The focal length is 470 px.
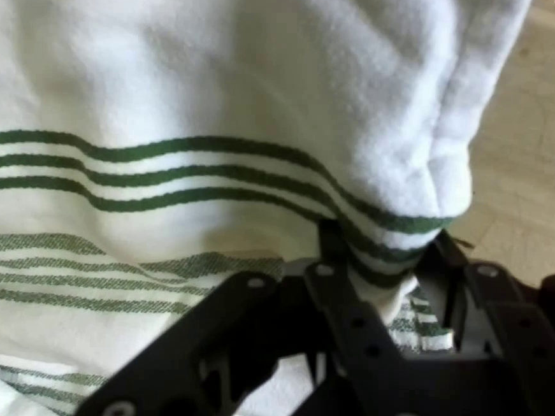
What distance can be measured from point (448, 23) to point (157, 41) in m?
0.093

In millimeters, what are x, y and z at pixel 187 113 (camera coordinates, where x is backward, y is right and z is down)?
(-171, -33, -35)

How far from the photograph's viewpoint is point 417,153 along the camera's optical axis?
132 millimetres

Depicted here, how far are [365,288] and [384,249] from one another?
0.021m

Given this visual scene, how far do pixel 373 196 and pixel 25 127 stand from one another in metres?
0.150

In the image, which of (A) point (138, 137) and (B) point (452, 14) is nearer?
(B) point (452, 14)

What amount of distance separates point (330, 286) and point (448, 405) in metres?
0.043

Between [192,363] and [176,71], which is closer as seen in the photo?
[192,363]

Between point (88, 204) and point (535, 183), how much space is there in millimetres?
179

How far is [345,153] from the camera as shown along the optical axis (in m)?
0.136

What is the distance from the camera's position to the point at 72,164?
7.87 inches

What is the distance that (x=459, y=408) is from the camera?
0.270 ft

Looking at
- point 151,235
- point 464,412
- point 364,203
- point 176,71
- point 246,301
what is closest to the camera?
point 464,412

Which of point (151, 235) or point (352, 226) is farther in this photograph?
point (151, 235)

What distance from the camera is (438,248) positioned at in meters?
0.143

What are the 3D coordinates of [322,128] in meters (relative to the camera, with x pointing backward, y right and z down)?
(-0.143, 0.014, -0.025)

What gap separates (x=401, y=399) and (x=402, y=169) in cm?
7.4

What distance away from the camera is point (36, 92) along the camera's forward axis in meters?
0.186

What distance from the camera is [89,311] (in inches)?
9.52

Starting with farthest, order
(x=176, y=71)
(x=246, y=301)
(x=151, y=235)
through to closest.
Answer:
1. (x=151, y=235)
2. (x=176, y=71)
3. (x=246, y=301)

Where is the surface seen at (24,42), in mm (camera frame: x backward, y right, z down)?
(-173, -92, -61)

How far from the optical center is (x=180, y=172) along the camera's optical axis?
184 mm

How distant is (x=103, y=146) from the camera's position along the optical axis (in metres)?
0.180
